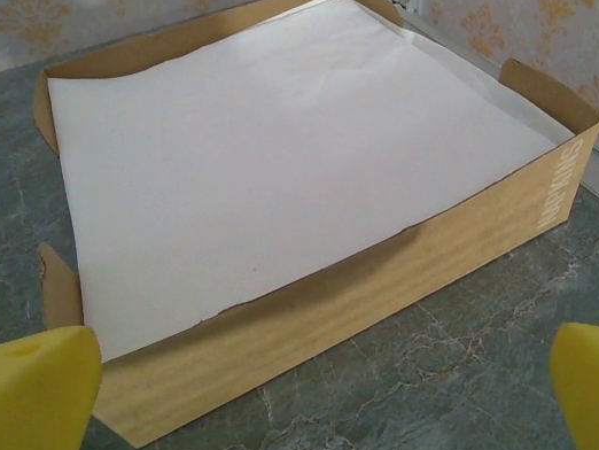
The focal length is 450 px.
Looking at the image, how far left or right of the fingertips is the shallow cardboard tray near (331, 320)? 0.2 centimeters right
How far away along the pointing direction is the shallow cardboard tray near (331, 320) from the gripper fingertips? 5.4 centimeters
